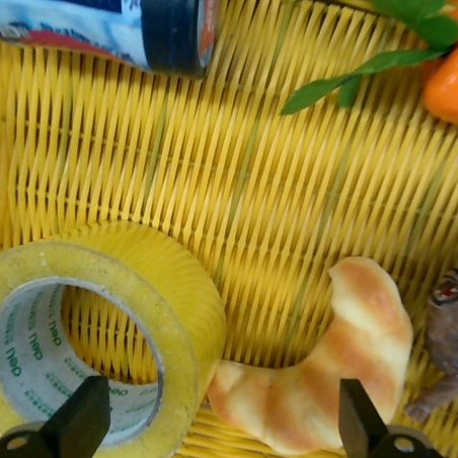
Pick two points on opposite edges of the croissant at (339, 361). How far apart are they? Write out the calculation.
Real size ≈ 9.7 cm
Edges: (253, 435), (403, 308)
Size in the image = √((403 - 253)² + (435 - 308)²) = 197 px
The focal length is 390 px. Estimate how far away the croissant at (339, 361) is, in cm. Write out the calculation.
Depth = focal length · real size / size in the image = 390 · 9.7 / 197 = 19.2 cm
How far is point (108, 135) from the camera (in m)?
0.188
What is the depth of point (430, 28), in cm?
13.8
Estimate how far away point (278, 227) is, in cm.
19.7
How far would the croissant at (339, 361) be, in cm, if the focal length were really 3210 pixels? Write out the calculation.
Depth = focal length · real size / size in the image = 3210 · 9.7 / 197 = 158.1 cm
